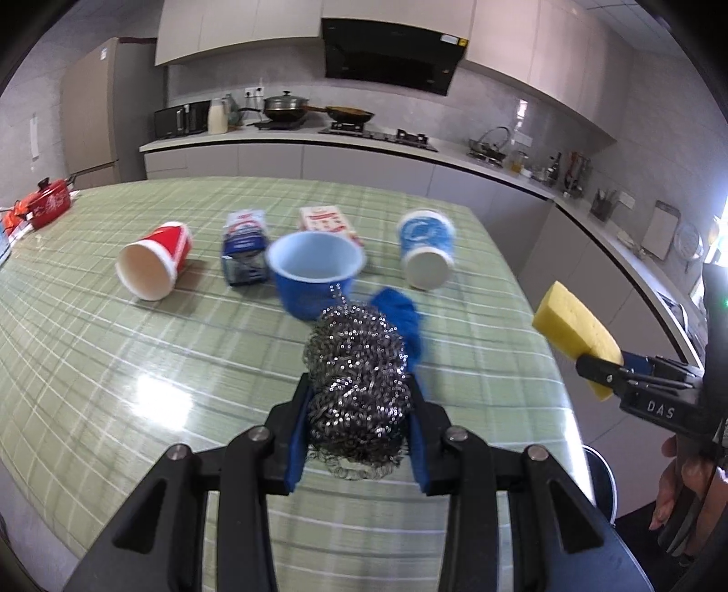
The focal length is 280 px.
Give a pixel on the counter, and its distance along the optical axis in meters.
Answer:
(137, 364), 0.181 meters

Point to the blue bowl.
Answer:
(314,273)

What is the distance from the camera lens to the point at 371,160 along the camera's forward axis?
1.424 meters

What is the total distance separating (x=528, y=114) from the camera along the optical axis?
55.80 inches

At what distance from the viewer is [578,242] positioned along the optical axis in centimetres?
117.4

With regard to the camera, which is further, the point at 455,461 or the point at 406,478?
the point at 406,478

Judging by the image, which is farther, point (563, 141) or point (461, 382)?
point (563, 141)

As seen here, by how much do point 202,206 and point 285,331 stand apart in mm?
330

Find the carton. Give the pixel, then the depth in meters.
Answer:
(244, 248), 0.242 meters

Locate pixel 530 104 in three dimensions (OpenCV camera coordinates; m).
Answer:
(1.325, -1.562, 1.358)

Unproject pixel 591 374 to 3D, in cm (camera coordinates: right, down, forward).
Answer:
(17.9, 4.8, 15.2)

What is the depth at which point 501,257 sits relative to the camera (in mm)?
397

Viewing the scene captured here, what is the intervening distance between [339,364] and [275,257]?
16.1 centimetres

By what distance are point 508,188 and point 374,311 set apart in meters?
1.759

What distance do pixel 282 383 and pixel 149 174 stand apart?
2.264m

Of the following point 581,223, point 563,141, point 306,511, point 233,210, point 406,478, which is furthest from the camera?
point 563,141

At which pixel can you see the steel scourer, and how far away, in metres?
[357,383], 0.098 metres

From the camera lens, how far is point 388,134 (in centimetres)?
157.8

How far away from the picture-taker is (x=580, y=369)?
6.35 inches

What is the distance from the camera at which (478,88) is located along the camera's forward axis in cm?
138.1

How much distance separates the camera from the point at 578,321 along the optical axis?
17.2cm
